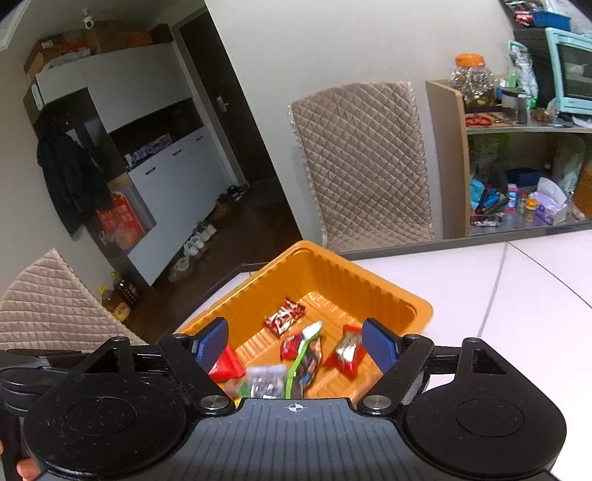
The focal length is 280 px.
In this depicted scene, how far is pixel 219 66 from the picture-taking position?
2.270m

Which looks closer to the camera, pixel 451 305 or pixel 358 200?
pixel 451 305

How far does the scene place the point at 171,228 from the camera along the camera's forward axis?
2.171m

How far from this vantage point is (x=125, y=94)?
1.665m

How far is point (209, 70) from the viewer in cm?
231.4

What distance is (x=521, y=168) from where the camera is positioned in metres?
0.800

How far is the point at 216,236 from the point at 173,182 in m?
0.623

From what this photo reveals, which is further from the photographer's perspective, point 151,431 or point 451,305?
point 451,305

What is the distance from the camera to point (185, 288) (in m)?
1.914

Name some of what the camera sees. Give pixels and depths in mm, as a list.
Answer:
- red-and-white bar [285, 318]: 356 mm
- tray [369, 276]: 289 mm

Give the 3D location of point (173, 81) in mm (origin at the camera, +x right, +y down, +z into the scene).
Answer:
(-1223, -1727, 2151)

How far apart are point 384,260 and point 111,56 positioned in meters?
2.572

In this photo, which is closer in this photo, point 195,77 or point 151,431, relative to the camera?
point 151,431

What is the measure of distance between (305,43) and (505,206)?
0.943m

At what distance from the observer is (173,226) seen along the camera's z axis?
2.193 metres

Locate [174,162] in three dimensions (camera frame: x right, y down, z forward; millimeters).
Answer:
(-1093, -835, 2211)

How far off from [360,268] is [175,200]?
7.486 ft

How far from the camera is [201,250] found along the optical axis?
223.2cm
